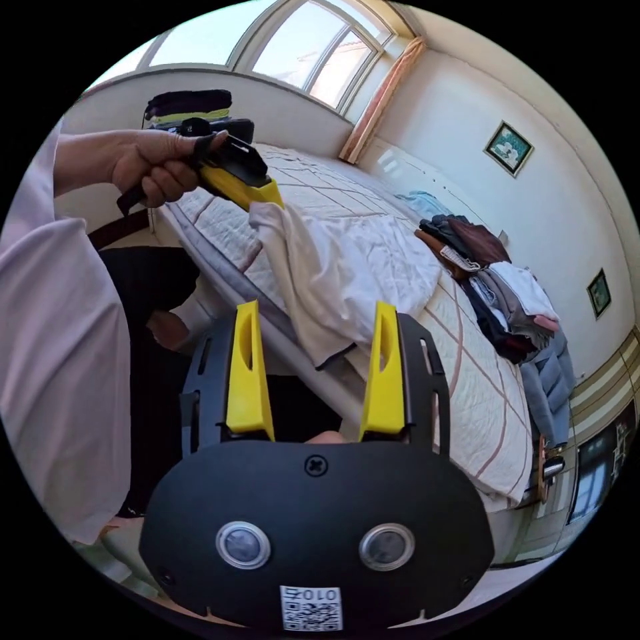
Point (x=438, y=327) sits 320 millimeters from the camera.
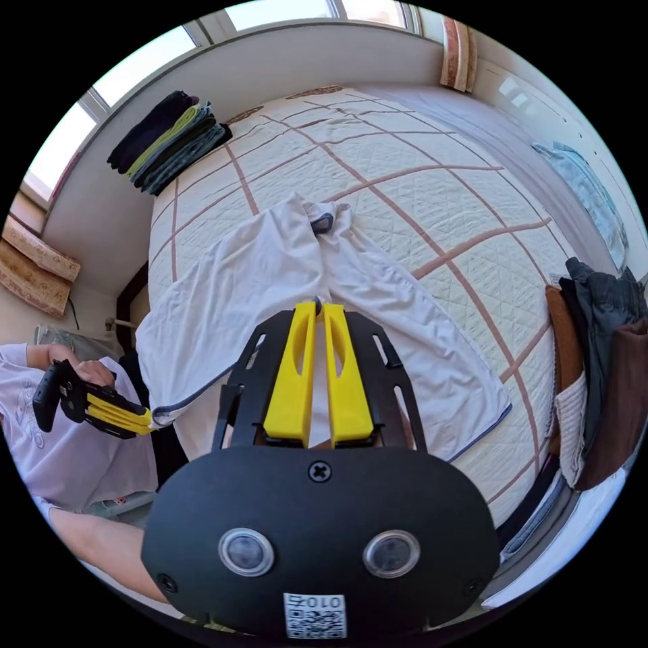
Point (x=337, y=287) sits 254 millimeters from the camera.
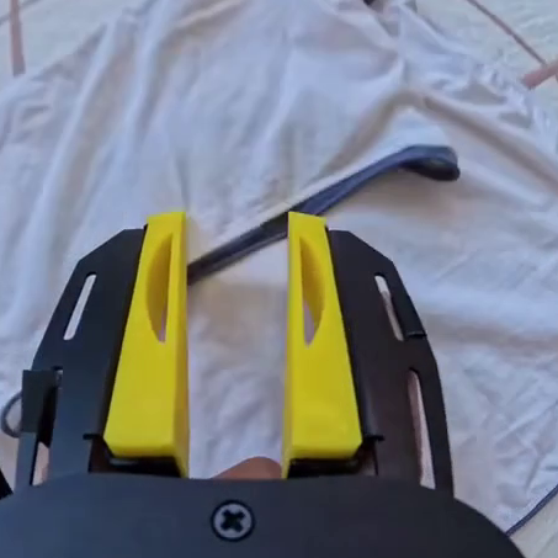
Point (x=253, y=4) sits 239 millimeters from the camera.
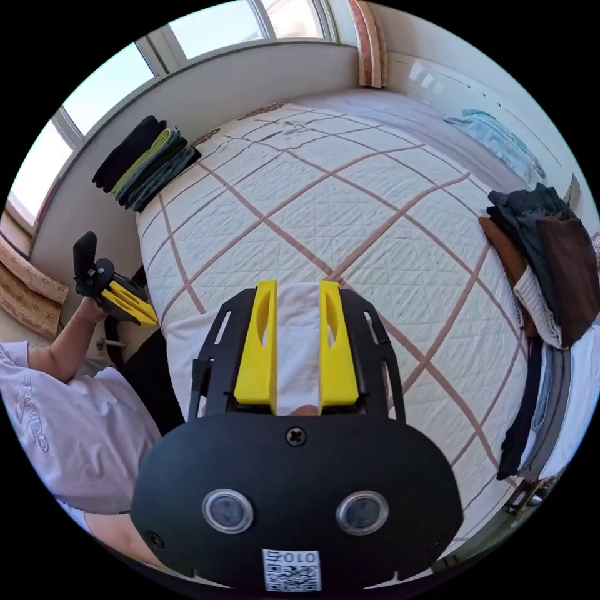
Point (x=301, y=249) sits 303 millimeters from the camera.
